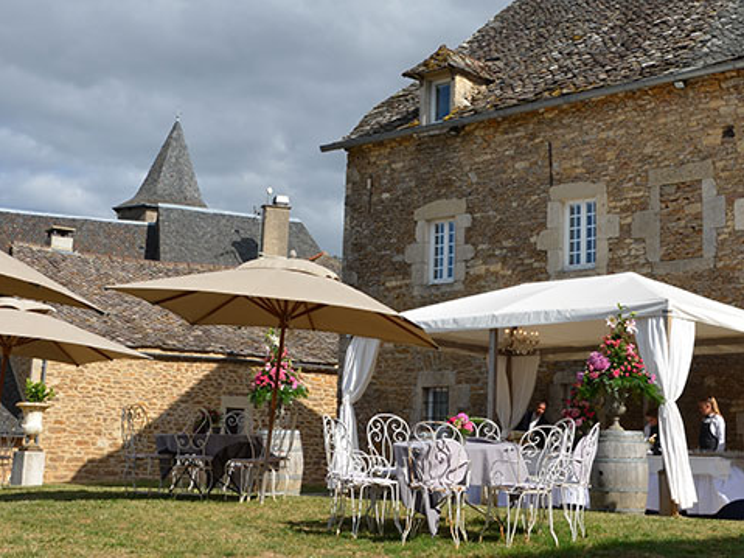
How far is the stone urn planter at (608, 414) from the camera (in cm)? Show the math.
Edge pixels: (610, 394), (610, 429)
Actual span ≈ 30.6 cm
Span in the image = 429 - 394 = 35 px
Focal length ≈ 1030 px
Distance = focal length * actual span / span in the image = 1030 * 30.6 / 35 = 900.5 cm
